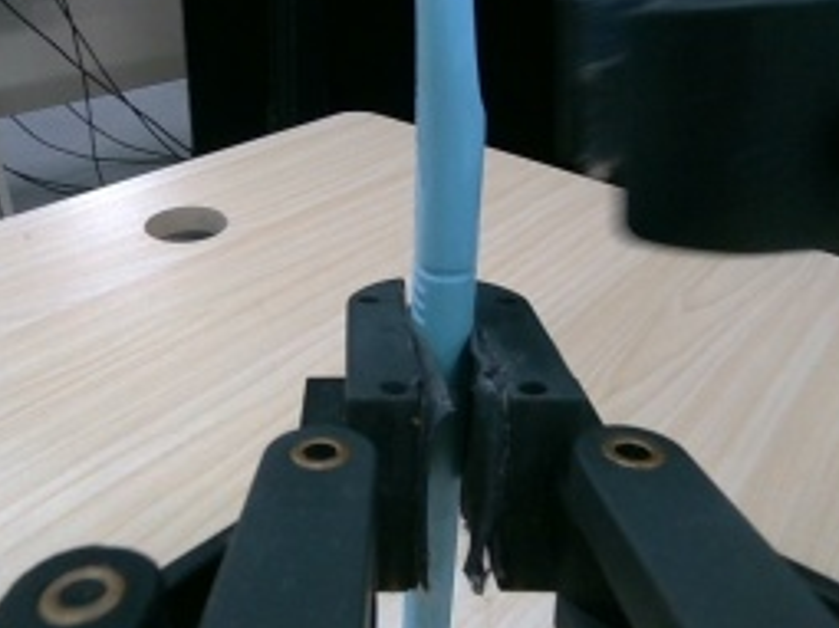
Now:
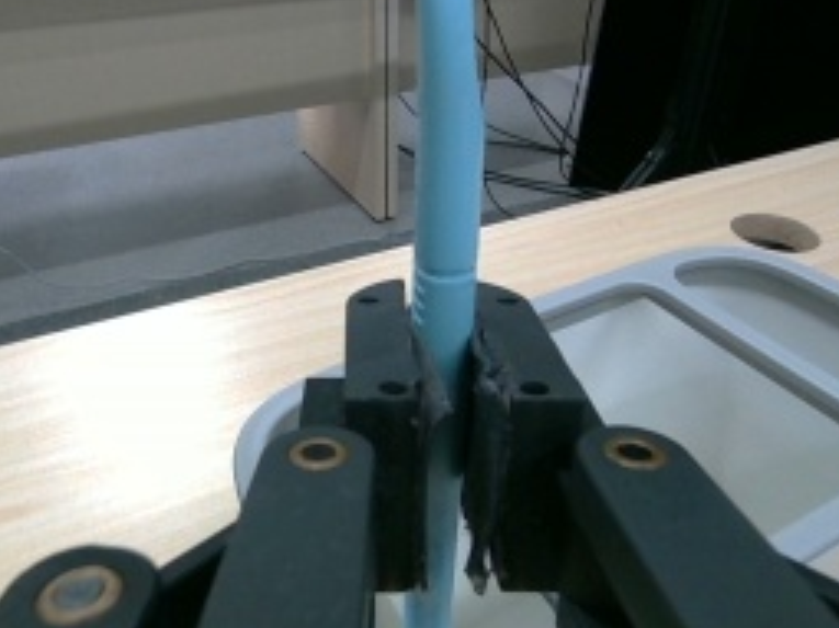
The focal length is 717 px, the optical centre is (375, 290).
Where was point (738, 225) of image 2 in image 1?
[154, 221]
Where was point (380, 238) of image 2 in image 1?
hidden
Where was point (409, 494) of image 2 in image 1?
on the gripper
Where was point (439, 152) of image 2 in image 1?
moved
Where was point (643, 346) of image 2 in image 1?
out of view
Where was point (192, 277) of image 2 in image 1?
out of view
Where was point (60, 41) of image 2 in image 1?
out of view
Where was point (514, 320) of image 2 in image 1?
on the gripper
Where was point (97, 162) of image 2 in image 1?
out of view
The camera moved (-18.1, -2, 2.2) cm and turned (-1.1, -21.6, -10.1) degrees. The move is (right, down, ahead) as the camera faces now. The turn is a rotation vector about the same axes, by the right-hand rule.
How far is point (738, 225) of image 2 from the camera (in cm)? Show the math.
In image 1: (154, 221)
Lens distortion: small
With the camera's turn undone = (154, 221) rotated by (1.1, 21.6, 10.1) degrees = (446, 197)
Shift in x = 446 - 738 = -292 px
Pixels from centre = 446 - 375 = 71 px
Depth = (focal length × move right - pixels from centre × move ahead) / shift = (717 × (-18.1) - 71 × 2.2) / (-292) = (-12977.7 - 156.2) / (-292) = -13133.9 / (-292) = 45.0 cm
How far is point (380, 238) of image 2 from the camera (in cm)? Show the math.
In image 1: hidden, so can't triangulate
Estimated depth ≈ 178.1 cm
